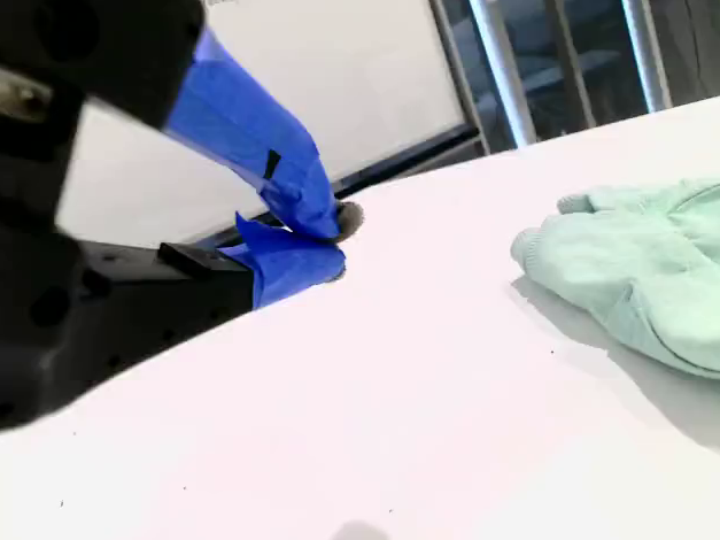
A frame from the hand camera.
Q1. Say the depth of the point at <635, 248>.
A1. 182 mm.

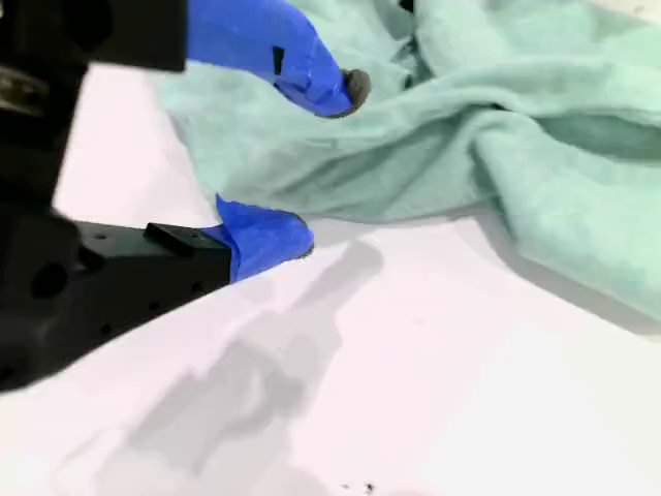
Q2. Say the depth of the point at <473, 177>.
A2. 183 mm.

